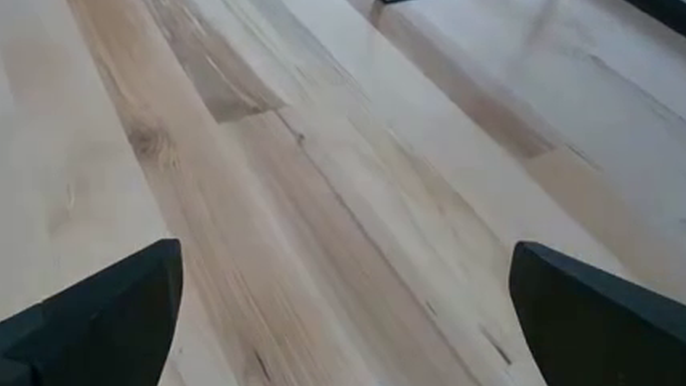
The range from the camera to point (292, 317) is 19.7 centimetres.
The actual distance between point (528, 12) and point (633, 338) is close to 36.7 centimetres.
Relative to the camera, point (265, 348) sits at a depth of 18.7 centimetres.
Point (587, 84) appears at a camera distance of 33.9 centimetres.
